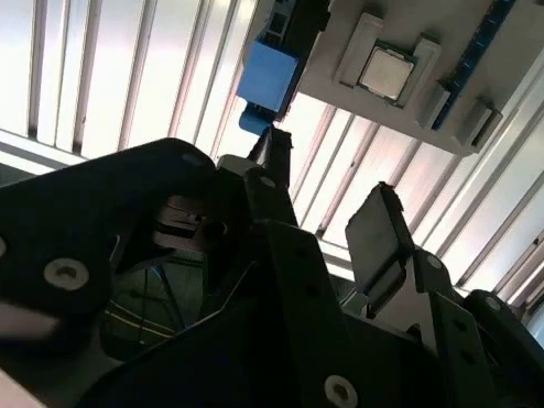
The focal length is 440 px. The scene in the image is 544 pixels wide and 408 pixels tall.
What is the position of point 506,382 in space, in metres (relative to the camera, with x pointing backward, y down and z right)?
(-0.096, 0.041, 0.053)

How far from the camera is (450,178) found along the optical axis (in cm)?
38.5

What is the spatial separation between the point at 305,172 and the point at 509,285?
0.816ft

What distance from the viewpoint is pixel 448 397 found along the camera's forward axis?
0.07 meters

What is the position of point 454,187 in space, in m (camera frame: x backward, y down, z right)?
(-0.389, -0.015, 0.166)

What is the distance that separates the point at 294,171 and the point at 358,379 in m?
0.34

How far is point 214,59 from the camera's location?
354 mm

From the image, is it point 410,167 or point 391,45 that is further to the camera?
point 410,167

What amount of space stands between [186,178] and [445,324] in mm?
65

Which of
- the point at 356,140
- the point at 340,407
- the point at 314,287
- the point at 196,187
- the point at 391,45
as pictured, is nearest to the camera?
the point at 340,407

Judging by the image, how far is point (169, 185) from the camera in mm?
97

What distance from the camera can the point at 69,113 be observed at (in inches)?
15.46

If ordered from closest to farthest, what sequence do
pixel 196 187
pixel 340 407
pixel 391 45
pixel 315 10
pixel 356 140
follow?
pixel 340 407, pixel 196 187, pixel 315 10, pixel 391 45, pixel 356 140

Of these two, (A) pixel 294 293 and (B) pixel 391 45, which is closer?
(A) pixel 294 293

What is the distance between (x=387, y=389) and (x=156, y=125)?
0.35m

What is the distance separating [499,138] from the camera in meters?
0.36

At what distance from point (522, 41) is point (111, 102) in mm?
332

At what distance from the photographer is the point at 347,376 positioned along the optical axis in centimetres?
6.6

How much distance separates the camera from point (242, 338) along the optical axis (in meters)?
0.07

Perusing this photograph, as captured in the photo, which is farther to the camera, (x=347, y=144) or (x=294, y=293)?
(x=347, y=144)

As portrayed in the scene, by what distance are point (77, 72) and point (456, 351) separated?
0.38 m

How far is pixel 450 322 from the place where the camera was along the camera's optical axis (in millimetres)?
91

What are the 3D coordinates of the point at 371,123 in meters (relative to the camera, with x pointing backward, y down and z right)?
(-0.367, -0.068, 0.085)
